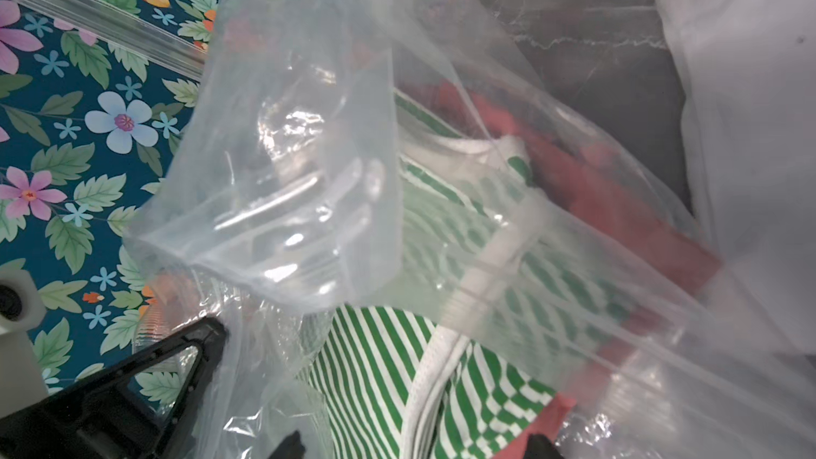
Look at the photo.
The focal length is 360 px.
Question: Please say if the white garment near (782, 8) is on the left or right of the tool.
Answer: Right

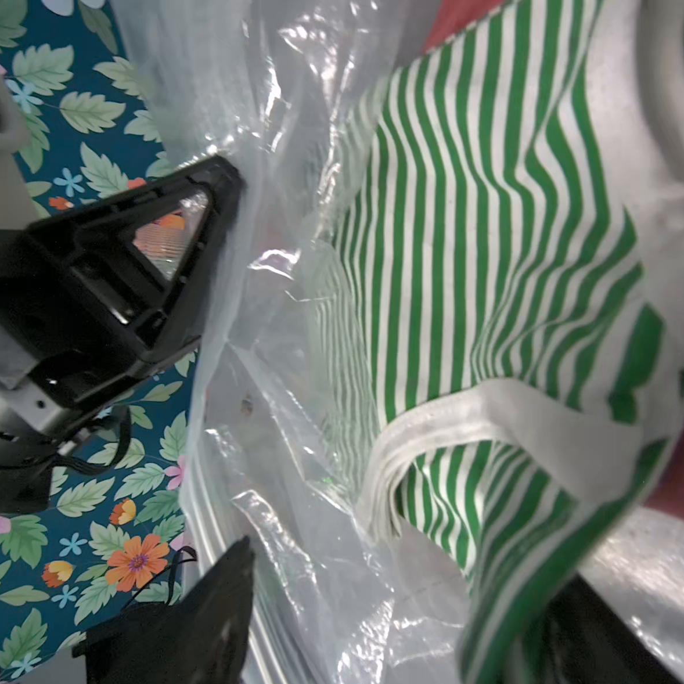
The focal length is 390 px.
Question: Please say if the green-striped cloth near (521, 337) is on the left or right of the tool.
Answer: Right

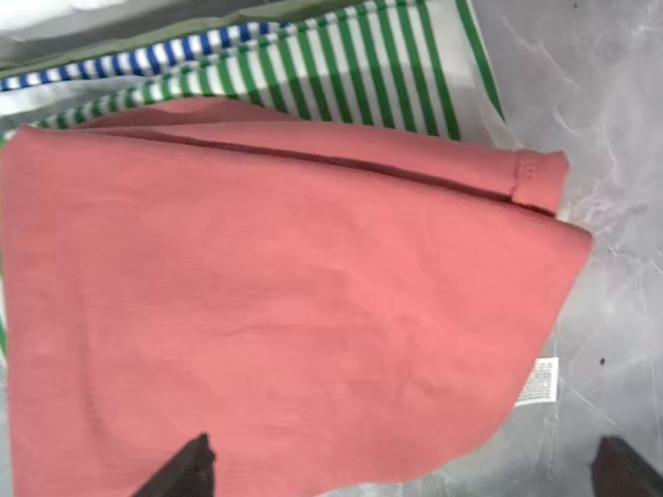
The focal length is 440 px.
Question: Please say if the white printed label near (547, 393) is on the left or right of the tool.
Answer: Right

